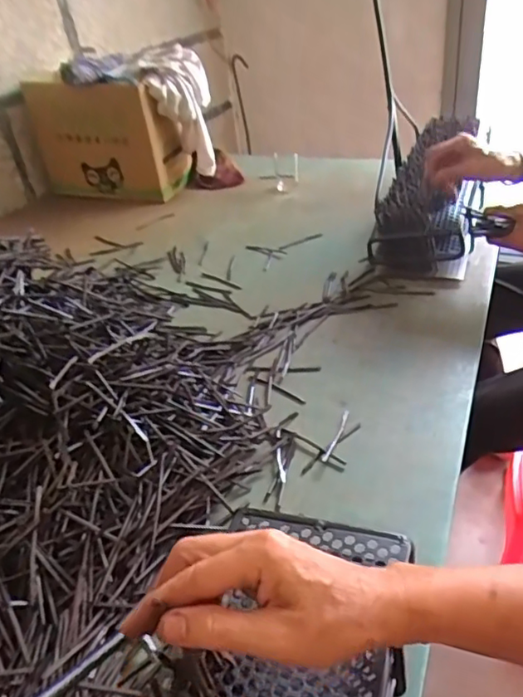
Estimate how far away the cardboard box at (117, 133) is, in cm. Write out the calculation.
Edge pixels: (40, 156), (191, 156)
True size ≈ 33.7 cm
Apparent size = 191 - 40 = 151 px
Focal length ≈ 580 px
Distance from the camera = focal length · true size / apparent size = 580 · 33.7 / 151 = 129.4 cm
